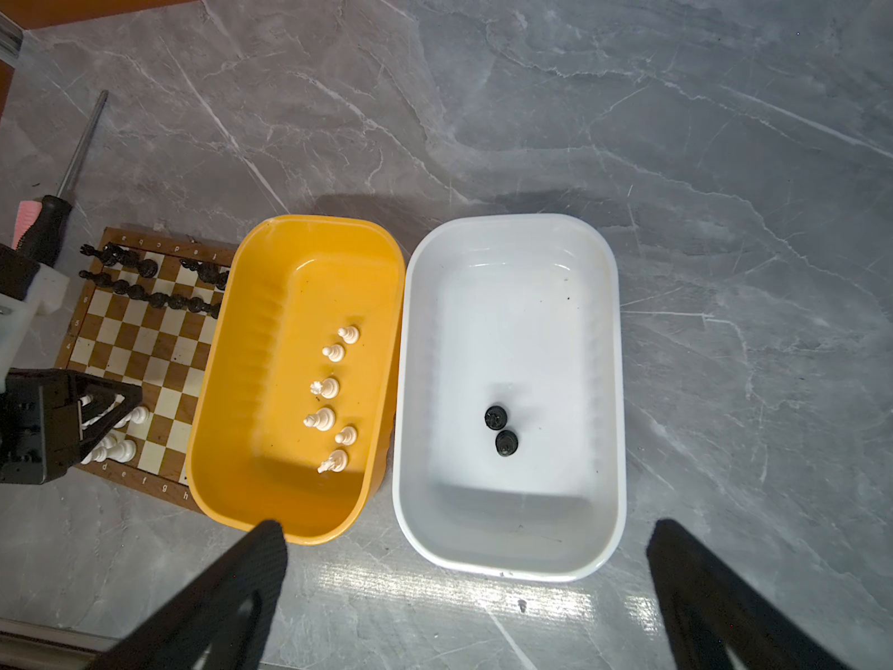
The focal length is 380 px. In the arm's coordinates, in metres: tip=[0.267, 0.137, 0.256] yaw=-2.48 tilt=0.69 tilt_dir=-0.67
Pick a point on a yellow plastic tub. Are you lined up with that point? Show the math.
Yellow plastic tub: pixel (316, 275)
Where the gripper would land if lowered straight down: (515, 445)
Offset right in the image ≈ -0.199 m
Offset up in the image ≈ 0.156 m
Image right, in the arm's axes = (cos(yaw), sin(yaw)) = (cos(-2.48), sin(-2.48)) = (-0.789, -0.614)
Image up, in the arm's axes = (-sin(yaw), cos(yaw)) = (0.614, -0.789)
Move = offset right * image right + offset up * image up = -0.199 * (-0.789, -0.614) + 0.156 * (0.614, -0.789) = (0.253, -0.001) m
Target = tip + move = (0.267, 0.137) + (0.253, -0.001) = (0.520, 0.136) m
Distance to move = sqrt(0.253^2 + (-0.001)^2) = 0.253 m
Lined up (within 0.02 m)? 0.253 >= 0.02, so no
